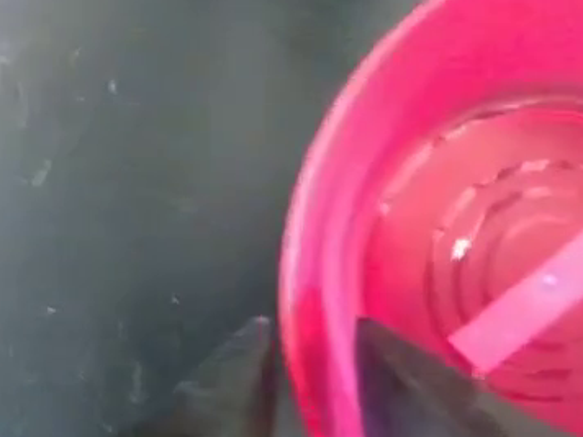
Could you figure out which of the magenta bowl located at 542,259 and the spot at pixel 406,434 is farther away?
The farther one is the magenta bowl located at 542,259.

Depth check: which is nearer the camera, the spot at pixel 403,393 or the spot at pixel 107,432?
The spot at pixel 403,393 is closer to the camera.

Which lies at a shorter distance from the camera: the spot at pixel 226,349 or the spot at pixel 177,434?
The spot at pixel 177,434, it seems.

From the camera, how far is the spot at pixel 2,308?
Estimated at 5.2 inches.

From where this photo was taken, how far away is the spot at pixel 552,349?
Maybe 4.9 inches.

